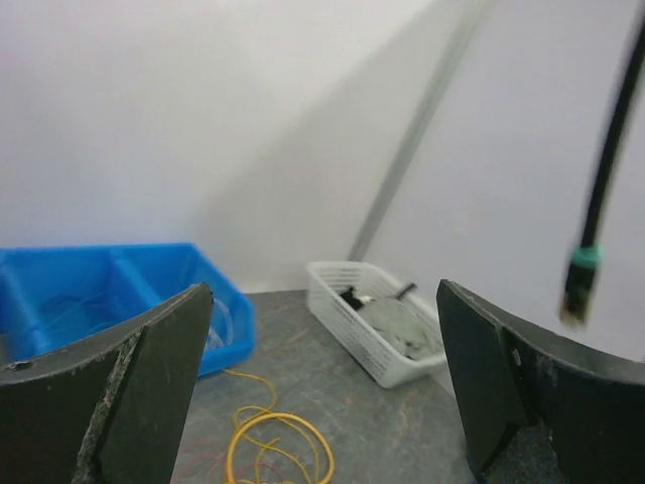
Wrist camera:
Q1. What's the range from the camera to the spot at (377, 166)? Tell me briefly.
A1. In this image, the depth of the spot at (377, 166) is roughly 38.8 inches.

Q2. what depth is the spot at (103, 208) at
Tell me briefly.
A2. Along the camera's viewing axis, the spot at (103, 208) is 24.6 inches out.

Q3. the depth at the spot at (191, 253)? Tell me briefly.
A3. From where the picture was taken, the spot at (191, 253) is about 29.0 inches away.

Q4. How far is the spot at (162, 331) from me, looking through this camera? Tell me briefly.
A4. Along the camera's viewing axis, the spot at (162, 331) is 4.2 inches out.

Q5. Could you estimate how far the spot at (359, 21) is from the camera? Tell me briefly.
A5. From the lens, the spot at (359, 21) is about 29.2 inches away.

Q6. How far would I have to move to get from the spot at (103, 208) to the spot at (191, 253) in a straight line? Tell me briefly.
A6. Straight-line distance, the spot at (103, 208) to the spot at (191, 253): 6.7 inches.

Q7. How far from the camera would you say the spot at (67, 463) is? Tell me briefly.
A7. The distance between the lens and the spot at (67, 463) is 2.7 inches.

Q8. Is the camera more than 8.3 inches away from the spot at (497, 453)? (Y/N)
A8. N.

